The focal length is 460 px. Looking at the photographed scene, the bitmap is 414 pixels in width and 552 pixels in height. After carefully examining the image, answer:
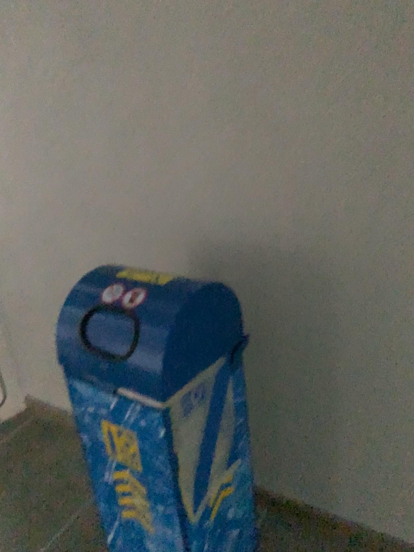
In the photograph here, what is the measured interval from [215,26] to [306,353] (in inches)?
39.9

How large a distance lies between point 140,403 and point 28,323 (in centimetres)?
141

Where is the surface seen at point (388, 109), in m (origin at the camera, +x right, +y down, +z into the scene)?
(0.44, -0.39, 1.12)

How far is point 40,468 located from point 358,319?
5.28 feet

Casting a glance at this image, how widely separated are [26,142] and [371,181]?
1341mm

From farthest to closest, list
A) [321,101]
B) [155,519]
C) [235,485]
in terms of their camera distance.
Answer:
[235,485]
[155,519]
[321,101]

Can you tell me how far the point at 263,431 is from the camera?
171 centimetres

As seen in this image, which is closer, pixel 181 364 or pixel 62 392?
pixel 181 364

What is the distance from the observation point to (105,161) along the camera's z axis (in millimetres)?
1661

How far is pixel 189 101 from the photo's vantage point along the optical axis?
1.40 m

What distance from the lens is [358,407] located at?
1481mm

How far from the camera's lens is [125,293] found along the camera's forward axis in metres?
1.19

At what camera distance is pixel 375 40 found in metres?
1.09

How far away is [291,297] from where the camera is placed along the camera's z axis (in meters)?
1.47

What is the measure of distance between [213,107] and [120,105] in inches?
13.9

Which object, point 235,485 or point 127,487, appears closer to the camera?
point 127,487

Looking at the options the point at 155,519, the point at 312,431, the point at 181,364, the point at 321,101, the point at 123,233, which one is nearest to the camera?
the point at 181,364

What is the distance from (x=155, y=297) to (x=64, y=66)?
0.97 meters

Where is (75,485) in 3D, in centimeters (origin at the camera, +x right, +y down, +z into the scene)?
(-57, 93, 201)

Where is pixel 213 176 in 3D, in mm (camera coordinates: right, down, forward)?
(23, -291, 1450)

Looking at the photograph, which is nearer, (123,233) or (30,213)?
(123,233)

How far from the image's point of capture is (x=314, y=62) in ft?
3.84

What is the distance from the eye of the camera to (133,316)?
1.13m
